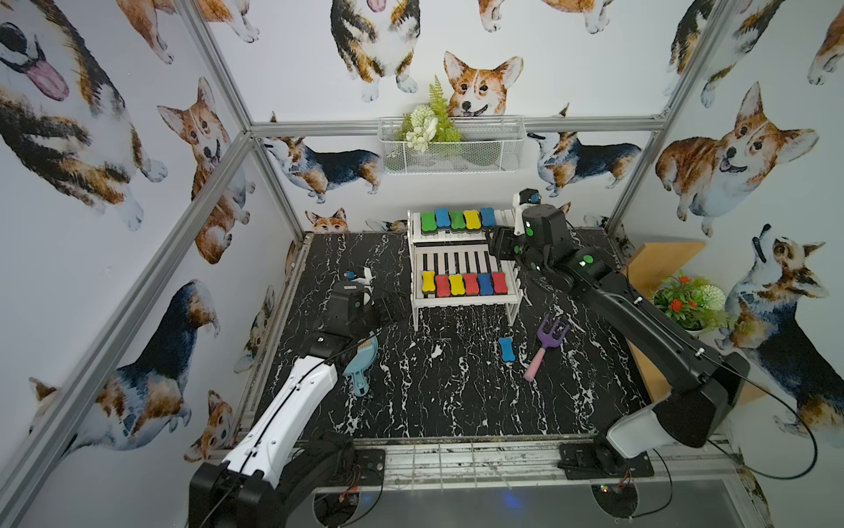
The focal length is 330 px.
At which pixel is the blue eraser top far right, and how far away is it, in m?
(507, 354), 0.920 m
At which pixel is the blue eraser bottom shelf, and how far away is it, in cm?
(485, 287), 89.6 cm
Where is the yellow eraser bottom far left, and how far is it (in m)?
(428, 276), 0.923 m
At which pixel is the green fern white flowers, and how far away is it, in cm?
(423, 122), 81.5 cm
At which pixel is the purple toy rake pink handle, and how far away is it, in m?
(553, 338), 0.959 m
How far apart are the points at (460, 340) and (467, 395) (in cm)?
15.7
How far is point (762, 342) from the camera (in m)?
0.702
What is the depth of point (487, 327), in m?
0.992
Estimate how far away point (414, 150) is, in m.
0.858
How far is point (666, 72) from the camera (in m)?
0.868
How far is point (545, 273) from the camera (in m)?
0.559
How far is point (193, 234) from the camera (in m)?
0.690
